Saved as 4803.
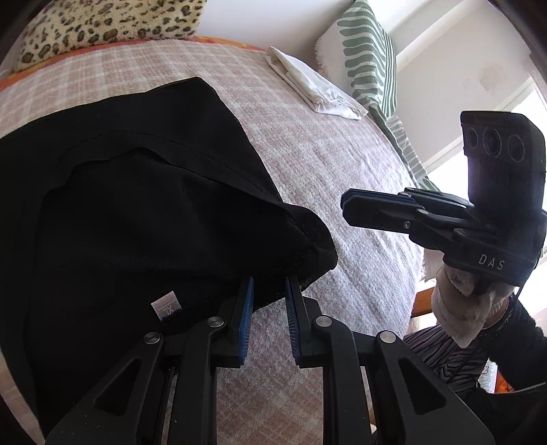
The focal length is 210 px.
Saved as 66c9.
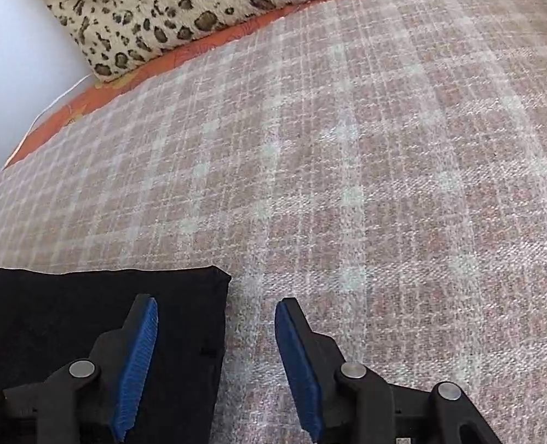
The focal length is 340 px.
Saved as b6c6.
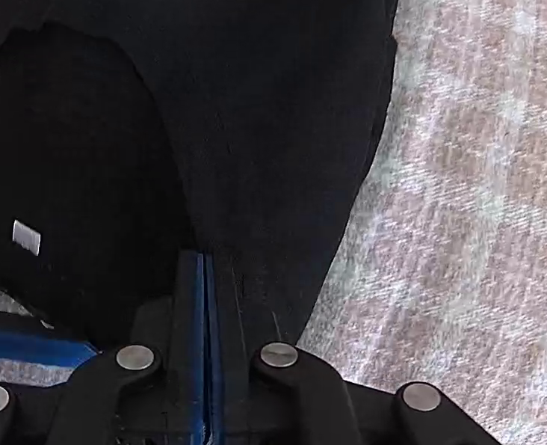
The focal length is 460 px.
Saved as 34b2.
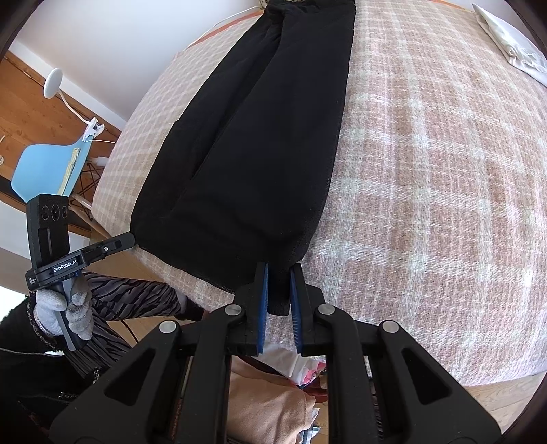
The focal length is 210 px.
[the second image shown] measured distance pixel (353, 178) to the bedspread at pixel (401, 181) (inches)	1
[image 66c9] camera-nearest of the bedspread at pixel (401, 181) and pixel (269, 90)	bedspread at pixel (401, 181)
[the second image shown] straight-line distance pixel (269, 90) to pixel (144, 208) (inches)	5
